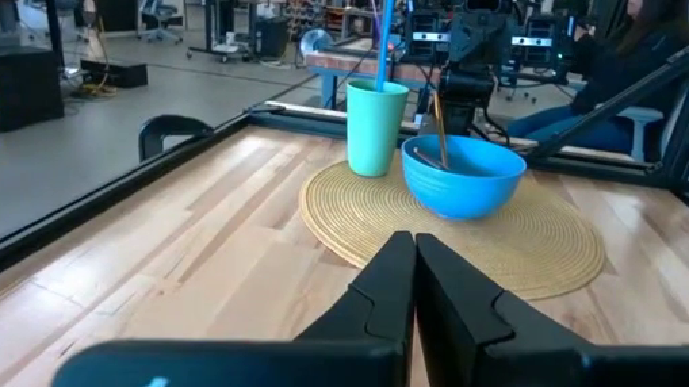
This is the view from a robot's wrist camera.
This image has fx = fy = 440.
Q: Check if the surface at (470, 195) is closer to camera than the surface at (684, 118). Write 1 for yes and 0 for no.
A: 1
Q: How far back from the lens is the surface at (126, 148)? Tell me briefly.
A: Roughly 119 in.
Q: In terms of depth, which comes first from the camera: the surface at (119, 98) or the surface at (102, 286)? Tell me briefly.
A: the surface at (102, 286)
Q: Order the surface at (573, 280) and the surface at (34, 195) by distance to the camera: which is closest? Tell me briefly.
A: The surface at (573, 280).
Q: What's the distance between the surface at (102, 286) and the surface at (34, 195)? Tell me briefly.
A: Just about 95 in.
